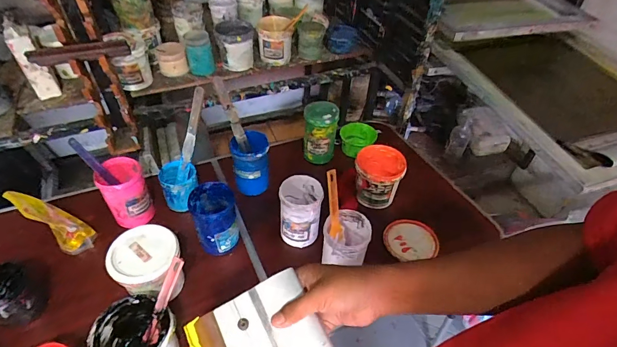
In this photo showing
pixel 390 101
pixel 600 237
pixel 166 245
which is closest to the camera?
pixel 600 237

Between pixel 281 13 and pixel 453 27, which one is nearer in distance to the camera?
pixel 453 27

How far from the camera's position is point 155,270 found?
66.5 centimetres

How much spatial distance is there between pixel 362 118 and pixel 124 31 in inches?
47.41

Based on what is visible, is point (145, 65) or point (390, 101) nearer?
point (145, 65)

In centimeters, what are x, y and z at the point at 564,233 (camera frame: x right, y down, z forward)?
(27.2, 6.4, 38.3)

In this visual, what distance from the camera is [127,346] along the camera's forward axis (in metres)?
0.662

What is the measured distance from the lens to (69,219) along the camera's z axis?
0.789m

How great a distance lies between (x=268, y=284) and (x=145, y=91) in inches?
36.44

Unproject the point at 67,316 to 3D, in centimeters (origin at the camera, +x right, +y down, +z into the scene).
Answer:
(-51.5, 30.6, 77.0)

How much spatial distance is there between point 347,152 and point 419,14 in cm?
49.8

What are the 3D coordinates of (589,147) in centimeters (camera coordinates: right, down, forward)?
(59.2, -5.5, 76.0)

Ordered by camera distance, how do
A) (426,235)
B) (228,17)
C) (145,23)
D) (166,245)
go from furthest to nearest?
(228,17)
(145,23)
(426,235)
(166,245)

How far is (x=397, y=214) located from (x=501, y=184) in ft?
3.381

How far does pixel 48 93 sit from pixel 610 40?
5.378ft

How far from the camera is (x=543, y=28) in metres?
0.960

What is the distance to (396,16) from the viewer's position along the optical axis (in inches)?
44.70

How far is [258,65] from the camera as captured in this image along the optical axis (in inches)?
48.82

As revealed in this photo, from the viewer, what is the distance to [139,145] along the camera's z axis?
1047 mm

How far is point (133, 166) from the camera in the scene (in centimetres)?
84.8

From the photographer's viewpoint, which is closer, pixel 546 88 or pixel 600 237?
pixel 600 237

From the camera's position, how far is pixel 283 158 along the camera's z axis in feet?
3.435

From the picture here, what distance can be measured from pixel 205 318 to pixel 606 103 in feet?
3.412
